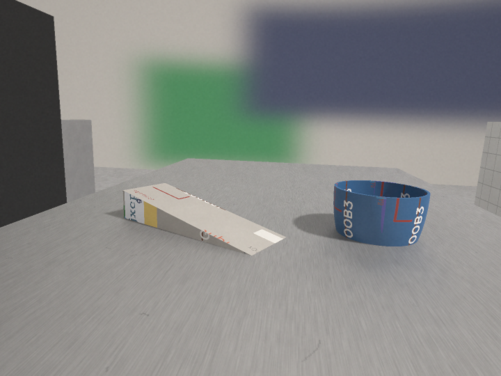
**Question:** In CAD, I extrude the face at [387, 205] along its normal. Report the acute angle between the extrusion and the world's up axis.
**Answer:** 89°

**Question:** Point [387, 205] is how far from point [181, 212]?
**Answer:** 17.9 centimetres

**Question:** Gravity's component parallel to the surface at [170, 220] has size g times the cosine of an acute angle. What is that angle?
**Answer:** 0°

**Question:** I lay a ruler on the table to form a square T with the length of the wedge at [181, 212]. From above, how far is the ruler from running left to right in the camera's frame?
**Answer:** 56°

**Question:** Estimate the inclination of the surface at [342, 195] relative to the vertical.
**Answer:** 1°

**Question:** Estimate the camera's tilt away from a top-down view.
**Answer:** 79°

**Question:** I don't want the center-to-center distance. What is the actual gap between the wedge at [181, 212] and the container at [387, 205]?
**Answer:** 5.2 centimetres

